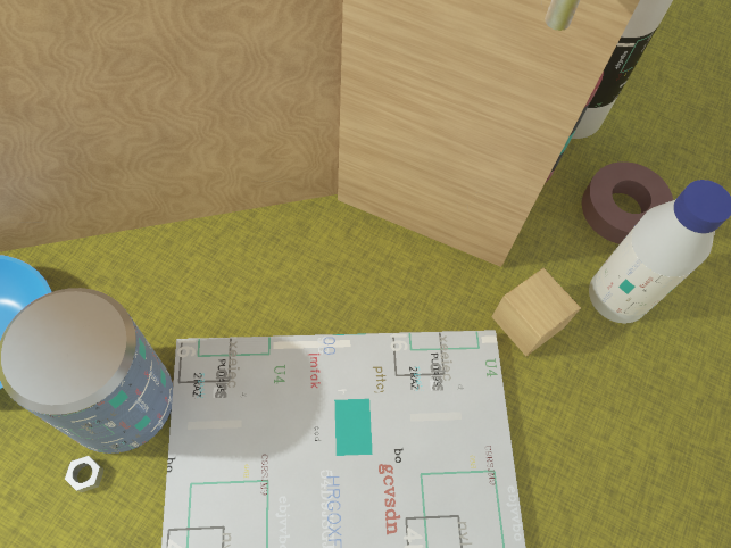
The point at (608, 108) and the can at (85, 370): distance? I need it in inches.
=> Somewhere around 17.7 inches.
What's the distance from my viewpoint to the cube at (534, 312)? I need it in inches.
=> Roughly 18.4 inches from the viewpoint.
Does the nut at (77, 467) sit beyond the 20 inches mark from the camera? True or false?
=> False
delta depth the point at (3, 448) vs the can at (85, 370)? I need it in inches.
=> Close to 3.4 inches.
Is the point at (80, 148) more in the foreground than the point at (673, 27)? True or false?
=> True
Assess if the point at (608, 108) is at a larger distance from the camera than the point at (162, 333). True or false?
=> True
